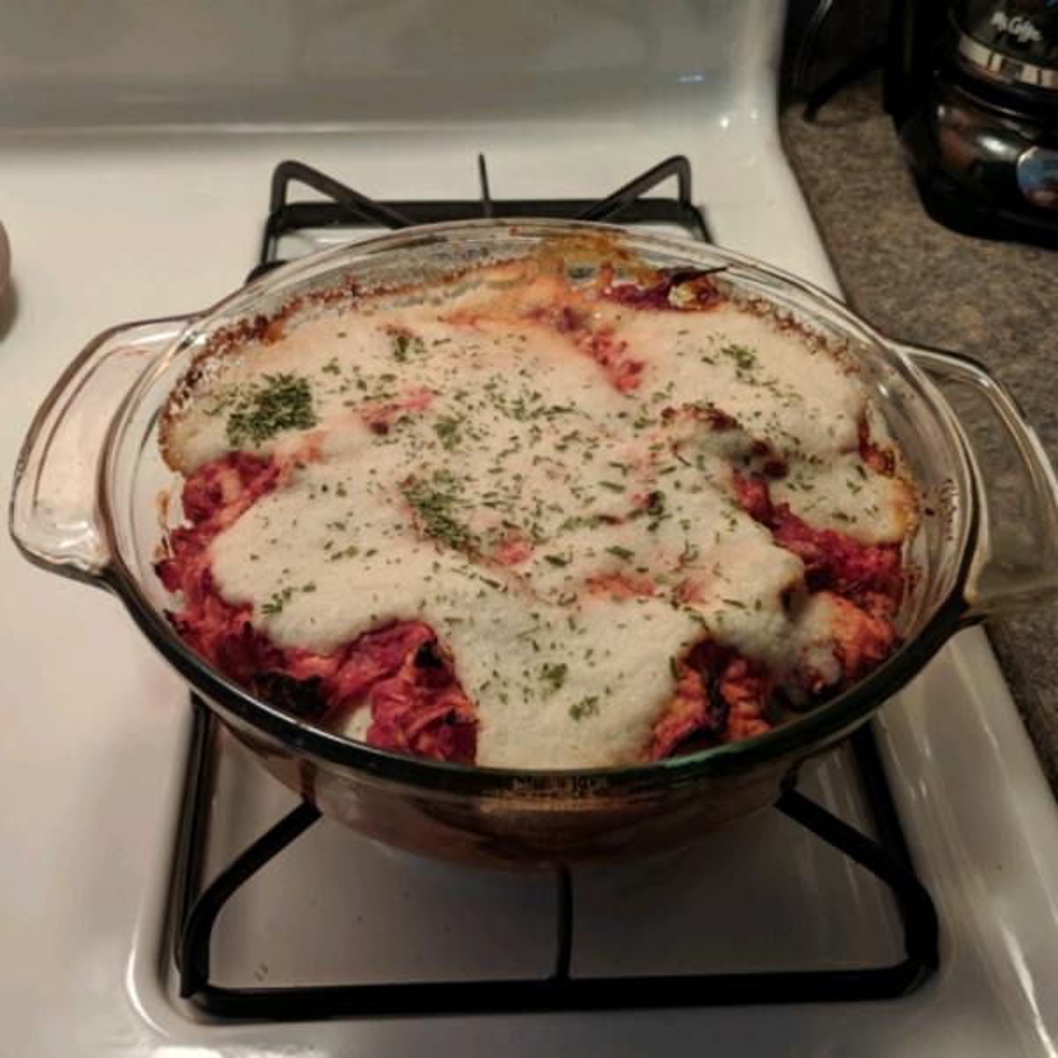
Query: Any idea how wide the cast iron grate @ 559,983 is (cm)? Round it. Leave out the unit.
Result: 21
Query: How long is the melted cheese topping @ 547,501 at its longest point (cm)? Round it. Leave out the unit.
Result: 20
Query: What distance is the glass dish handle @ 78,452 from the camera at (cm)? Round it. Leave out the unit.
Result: 43
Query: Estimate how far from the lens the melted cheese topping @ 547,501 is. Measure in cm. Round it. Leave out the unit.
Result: 43
